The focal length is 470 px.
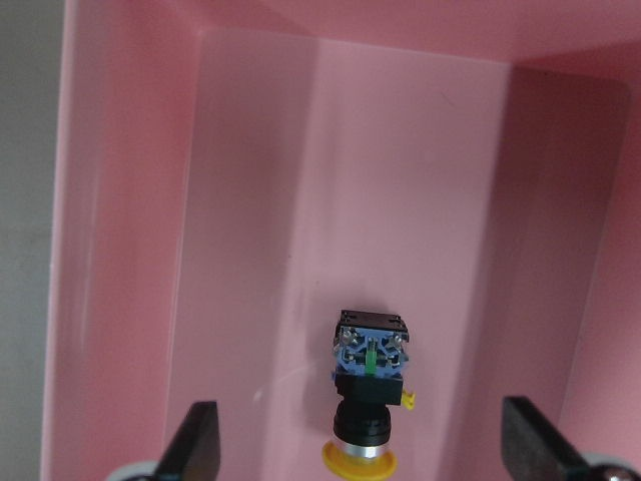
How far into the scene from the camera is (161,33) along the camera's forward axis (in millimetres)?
200

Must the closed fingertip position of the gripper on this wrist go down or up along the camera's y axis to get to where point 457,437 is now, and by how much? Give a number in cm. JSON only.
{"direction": "down", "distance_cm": 5.1}

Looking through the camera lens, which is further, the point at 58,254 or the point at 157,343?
the point at 157,343

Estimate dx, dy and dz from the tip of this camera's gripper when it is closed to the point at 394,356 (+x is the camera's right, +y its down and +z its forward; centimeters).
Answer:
(2.3, -0.3, 6.4)

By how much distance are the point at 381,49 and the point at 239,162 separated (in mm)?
91

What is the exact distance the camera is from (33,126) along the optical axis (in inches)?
9.55

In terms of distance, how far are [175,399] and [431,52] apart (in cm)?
22.8

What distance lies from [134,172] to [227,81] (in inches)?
2.80

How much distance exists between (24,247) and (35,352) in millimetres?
60

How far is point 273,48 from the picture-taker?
232 mm

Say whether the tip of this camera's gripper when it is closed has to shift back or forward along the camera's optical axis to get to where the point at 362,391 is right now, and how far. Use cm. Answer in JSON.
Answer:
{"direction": "forward", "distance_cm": 6.3}

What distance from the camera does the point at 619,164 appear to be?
0.766 ft

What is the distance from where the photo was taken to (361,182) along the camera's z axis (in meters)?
0.240

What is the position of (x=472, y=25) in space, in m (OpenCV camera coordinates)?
(0.064, -0.092, 0.198)

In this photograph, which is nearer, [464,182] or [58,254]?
[58,254]

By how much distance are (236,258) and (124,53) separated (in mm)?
111

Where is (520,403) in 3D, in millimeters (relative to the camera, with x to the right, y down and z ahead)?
(59, 48, 137)

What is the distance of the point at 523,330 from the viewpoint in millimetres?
248

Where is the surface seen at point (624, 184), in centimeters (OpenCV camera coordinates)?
(15.1, -2.9, 23.2)

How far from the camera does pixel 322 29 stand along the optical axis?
0.727 feet

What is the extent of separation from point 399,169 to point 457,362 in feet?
0.355

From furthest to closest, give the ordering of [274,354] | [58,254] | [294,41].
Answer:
[274,354] > [294,41] > [58,254]

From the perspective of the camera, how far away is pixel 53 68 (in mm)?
238

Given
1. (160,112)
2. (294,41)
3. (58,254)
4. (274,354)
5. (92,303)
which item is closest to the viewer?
(58,254)

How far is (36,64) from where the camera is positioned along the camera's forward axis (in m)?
0.238

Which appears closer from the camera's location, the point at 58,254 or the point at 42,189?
the point at 58,254

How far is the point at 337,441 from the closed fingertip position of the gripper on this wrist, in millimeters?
82
